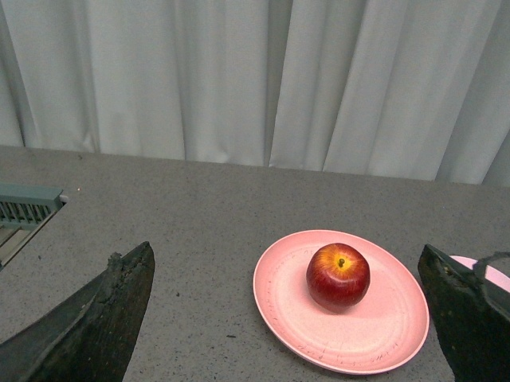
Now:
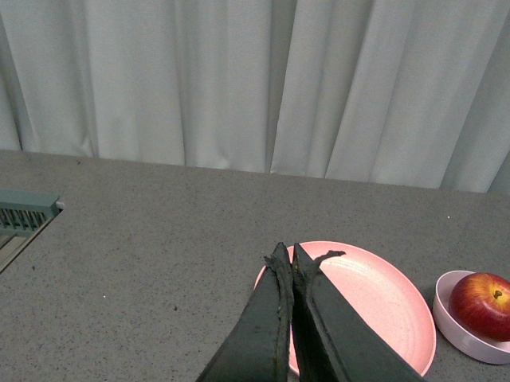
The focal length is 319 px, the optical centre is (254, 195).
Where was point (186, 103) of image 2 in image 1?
[185, 98]
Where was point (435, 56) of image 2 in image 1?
[429, 50]
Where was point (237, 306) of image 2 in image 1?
[238, 292]
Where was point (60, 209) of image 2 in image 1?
[64, 202]
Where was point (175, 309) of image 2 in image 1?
[178, 295]
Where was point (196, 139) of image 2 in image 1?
[196, 134]
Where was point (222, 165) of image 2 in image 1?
[222, 159]
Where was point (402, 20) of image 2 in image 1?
[396, 14]
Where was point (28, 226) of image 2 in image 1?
[32, 219]
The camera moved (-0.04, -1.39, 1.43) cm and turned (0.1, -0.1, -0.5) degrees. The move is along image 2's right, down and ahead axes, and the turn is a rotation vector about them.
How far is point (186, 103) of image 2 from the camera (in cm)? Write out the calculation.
In image 1: (185, 98)
Lens distortion: small
Without the rotation = (185, 98) rotated by (-0.1, 0.1, 0.5) degrees = (186, 98)
Disparity in y = 98 - 103 = -5 px, too small to triangulate
Depth ≈ 67.9 cm
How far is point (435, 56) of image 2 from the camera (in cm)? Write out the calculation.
In image 1: (429, 50)
Lens distortion: small
Without the rotation = (429, 50) rotated by (-0.1, 0.1, 0.5) degrees = (431, 52)
Disparity in x = 431 - 435 = -4 px, too small to triangulate
Depth ≈ 57.7 cm
